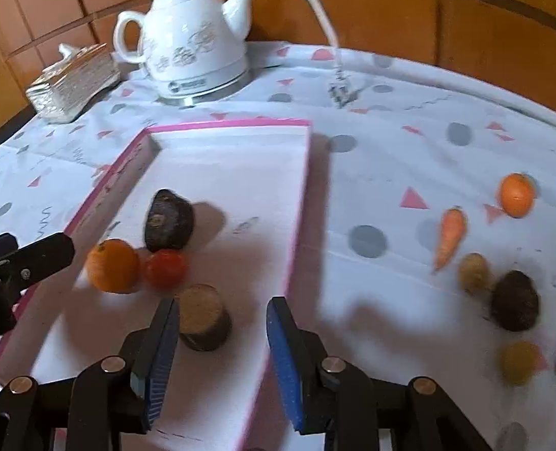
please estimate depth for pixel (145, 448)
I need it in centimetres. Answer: about 13.6 centimetres
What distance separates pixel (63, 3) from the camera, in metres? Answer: about 0.519 metres
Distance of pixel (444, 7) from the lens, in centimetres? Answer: about 30.5 centimetres
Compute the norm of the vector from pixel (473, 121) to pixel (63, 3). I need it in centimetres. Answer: about 93.2 centimetres
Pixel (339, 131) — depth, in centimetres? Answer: about 31.2 centimetres
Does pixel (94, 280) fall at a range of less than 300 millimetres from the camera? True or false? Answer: true
